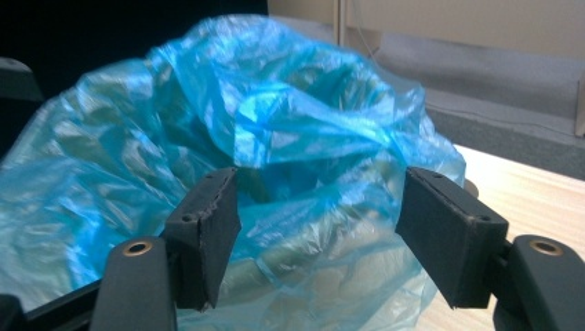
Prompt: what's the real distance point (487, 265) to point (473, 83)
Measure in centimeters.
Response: 194.8 centimeters.

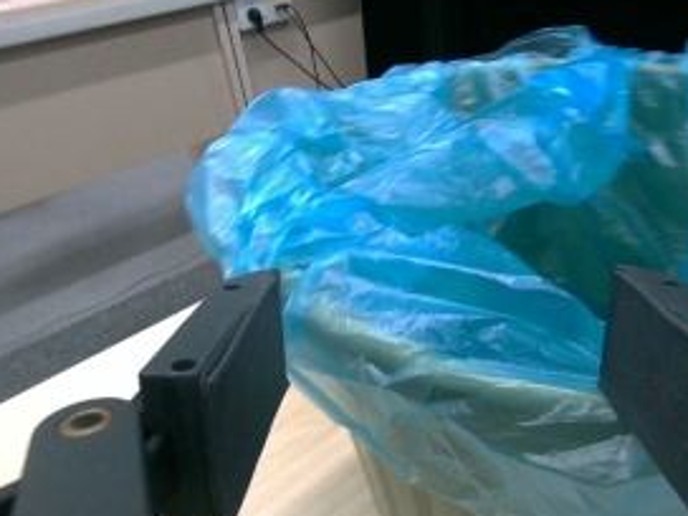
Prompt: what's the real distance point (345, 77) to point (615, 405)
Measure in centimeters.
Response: 181.7 centimeters.

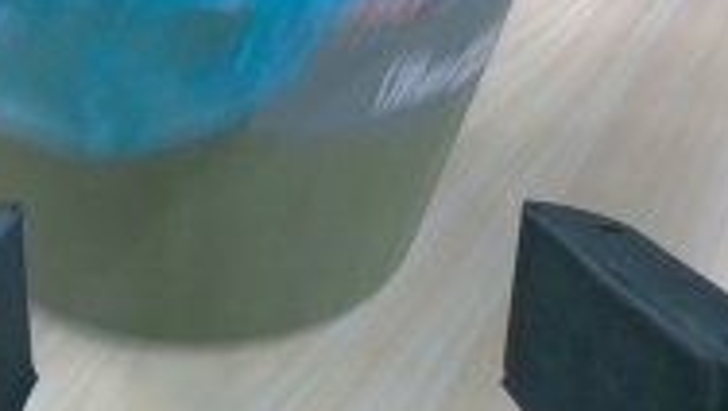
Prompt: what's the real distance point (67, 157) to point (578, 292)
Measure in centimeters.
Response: 14.2 centimeters.

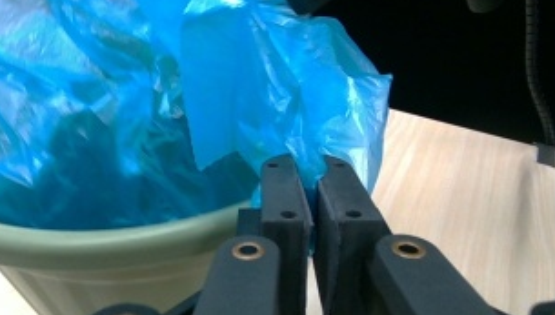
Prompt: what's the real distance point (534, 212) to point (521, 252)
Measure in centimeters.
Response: 6.9 centimeters.

